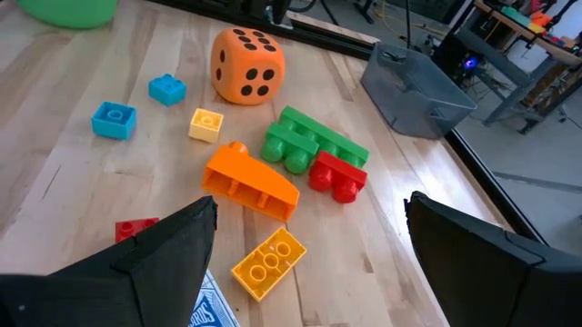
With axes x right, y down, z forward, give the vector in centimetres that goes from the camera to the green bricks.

(2.8, -2.3, 35.9)

